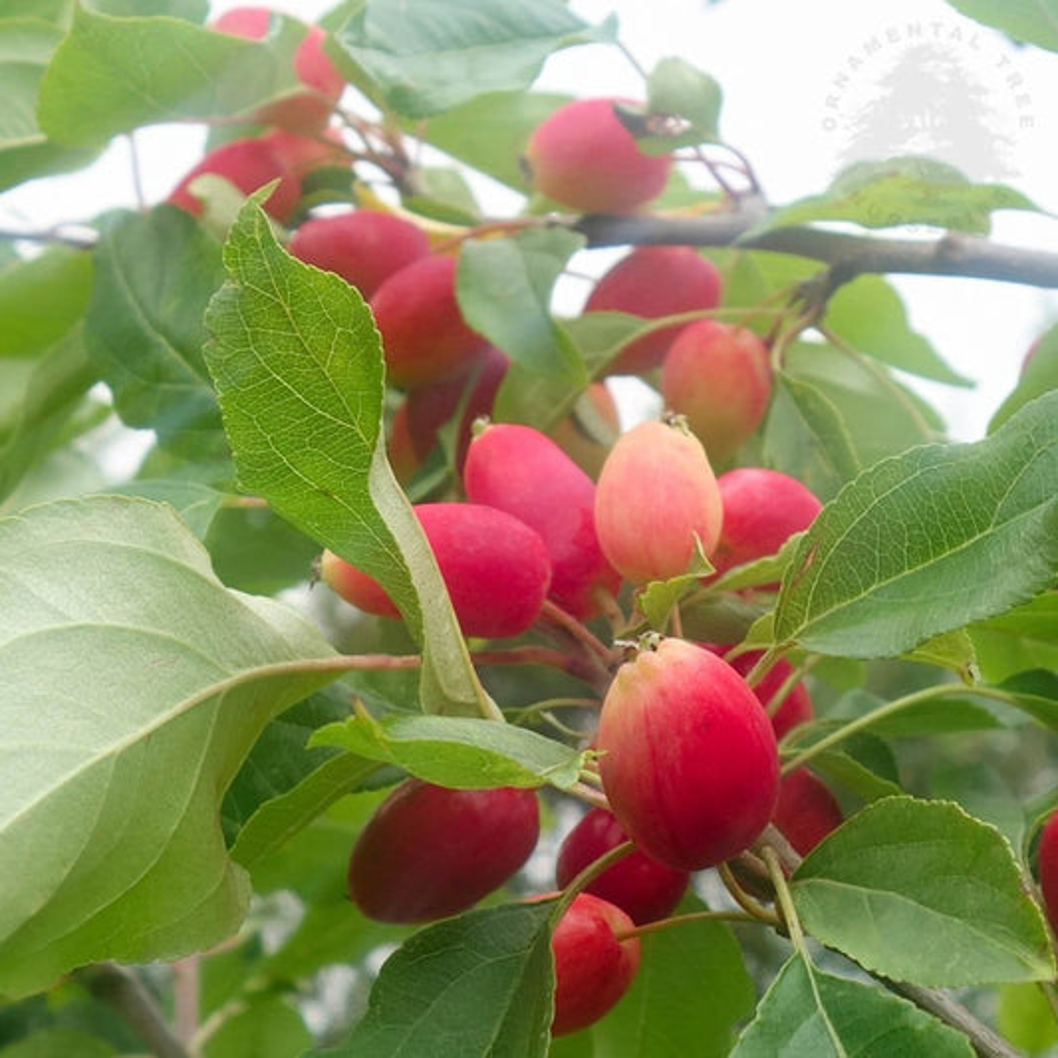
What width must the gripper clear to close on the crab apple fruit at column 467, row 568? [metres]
I'd put it at 0.021 metres.
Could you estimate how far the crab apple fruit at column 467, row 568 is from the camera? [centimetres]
About 38.5 centimetres from the camera.
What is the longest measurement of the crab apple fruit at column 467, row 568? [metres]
It's about 0.037 metres long.
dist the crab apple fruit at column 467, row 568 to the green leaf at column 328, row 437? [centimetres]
About 4.1 centimetres, straight-line.
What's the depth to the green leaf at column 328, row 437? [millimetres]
That's 356 millimetres.
